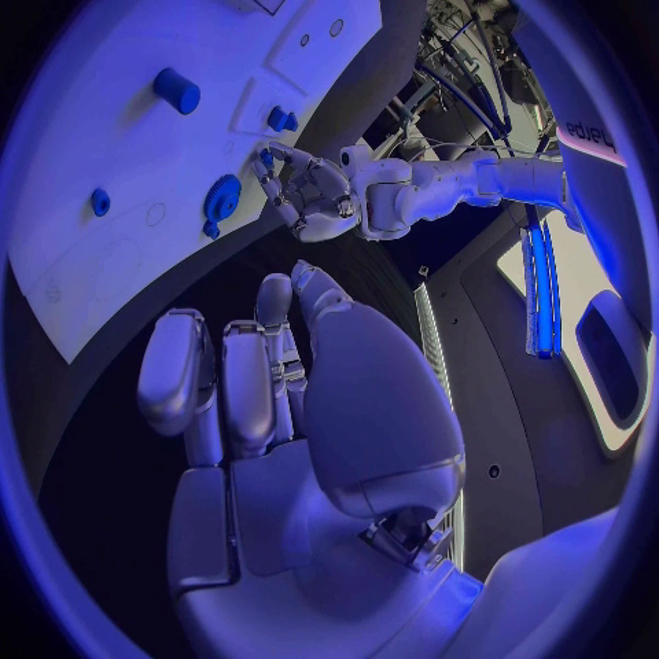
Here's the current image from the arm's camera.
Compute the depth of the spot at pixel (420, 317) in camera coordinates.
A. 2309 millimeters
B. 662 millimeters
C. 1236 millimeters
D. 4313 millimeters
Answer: A
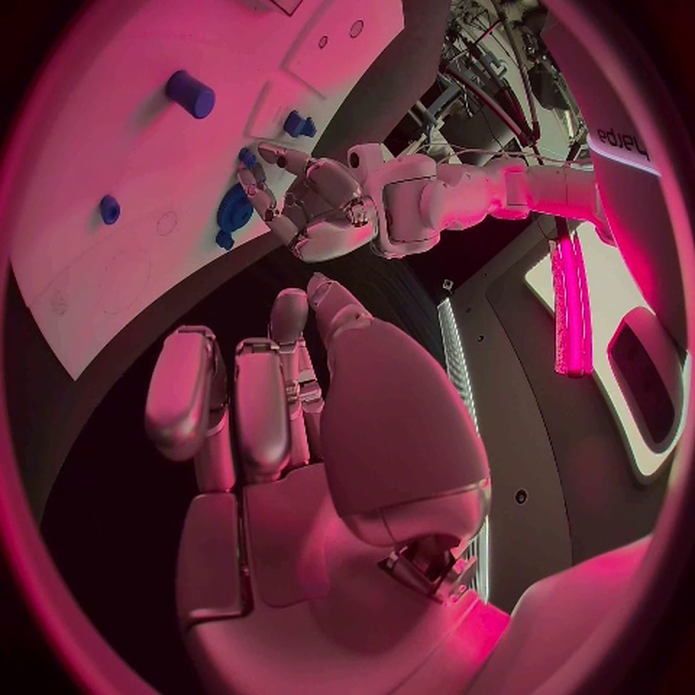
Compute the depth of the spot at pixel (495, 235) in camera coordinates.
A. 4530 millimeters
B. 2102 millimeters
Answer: B
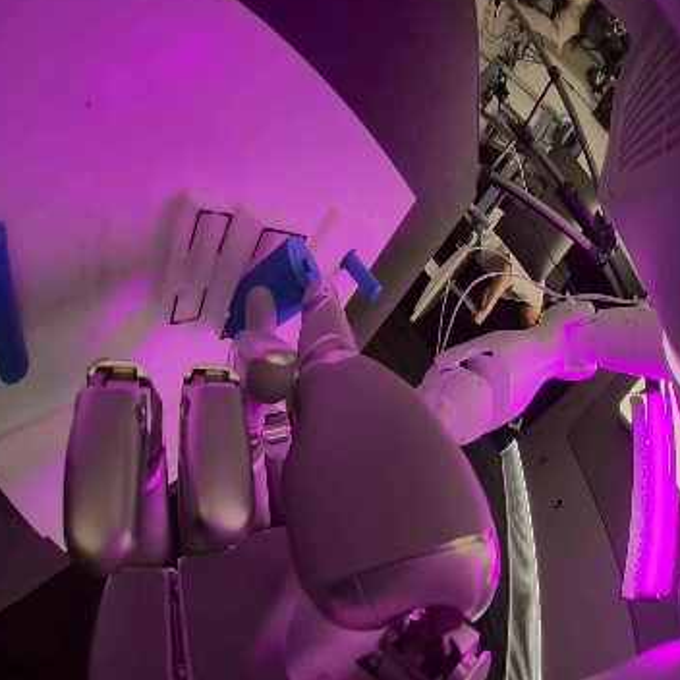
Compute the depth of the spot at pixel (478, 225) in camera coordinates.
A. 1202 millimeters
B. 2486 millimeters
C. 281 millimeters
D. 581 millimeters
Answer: A
